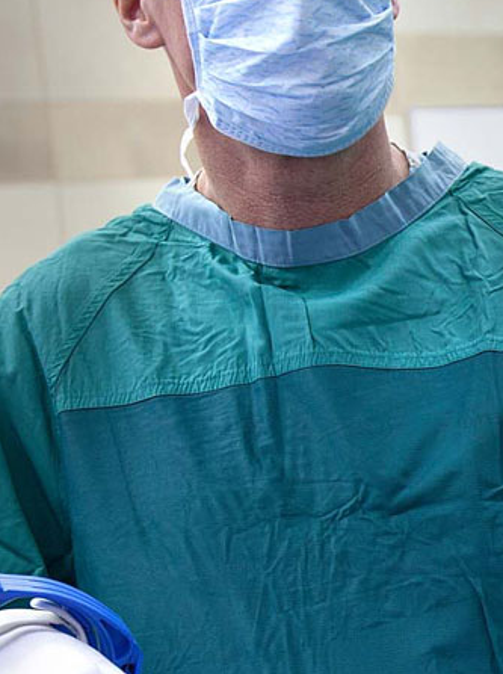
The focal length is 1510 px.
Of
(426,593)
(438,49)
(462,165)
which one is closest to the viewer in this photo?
(426,593)

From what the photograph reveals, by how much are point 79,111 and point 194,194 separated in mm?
1783

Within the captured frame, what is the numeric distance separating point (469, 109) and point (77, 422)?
1.98m

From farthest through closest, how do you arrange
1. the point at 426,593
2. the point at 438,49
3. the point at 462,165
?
the point at 438,49 > the point at 462,165 > the point at 426,593

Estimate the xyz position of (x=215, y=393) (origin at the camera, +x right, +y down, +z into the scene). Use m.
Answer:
(-0.03, 0.04, 1.17)

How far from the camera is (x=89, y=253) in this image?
4.19ft

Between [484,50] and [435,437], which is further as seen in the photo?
[484,50]

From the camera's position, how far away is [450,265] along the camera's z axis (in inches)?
48.8

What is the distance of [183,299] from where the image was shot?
4.08 ft

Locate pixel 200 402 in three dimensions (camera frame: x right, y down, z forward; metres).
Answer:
(-0.04, 0.05, 1.17)

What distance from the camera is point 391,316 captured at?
1.21 m

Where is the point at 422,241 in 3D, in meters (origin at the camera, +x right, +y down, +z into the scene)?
(0.14, -0.08, 1.25)

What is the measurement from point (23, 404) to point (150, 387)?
10 cm

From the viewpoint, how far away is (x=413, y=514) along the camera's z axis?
112 centimetres

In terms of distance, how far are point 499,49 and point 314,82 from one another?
1.86 m

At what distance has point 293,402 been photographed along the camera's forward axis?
1.17 meters

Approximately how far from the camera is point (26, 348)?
1.22m

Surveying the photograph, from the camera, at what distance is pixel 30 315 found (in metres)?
1.23

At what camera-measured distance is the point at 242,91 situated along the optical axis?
51.4 inches

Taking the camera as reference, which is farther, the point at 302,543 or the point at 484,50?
the point at 484,50

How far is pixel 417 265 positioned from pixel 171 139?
191cm

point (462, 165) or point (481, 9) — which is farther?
point (481, 9)

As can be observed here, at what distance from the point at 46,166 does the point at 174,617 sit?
6.66 feet
